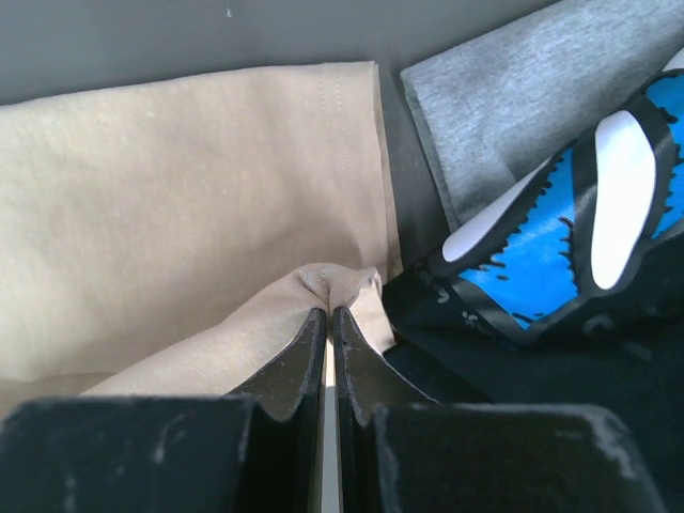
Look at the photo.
### Relative to the camera, is the point at (610,57) nearer than the point at (124,190)?
Yes

### Compute the depth of the point at (401,297) in camera coordinates.
Estimated at 186 mm.

### Does the point at (655,415) fall at a range of less than 400 mm from the camera?
Yes

### Let me know the depth of the point at (202,361).
I'd estimate 180 mm.

### Which has more distance from the camera: the point at (259,92) or the point at (548,27)?
The point at (259,92), I'd say.

### Estimate the distance that separates the point at (202,361) and the point at (401,297).
91 mm or so.

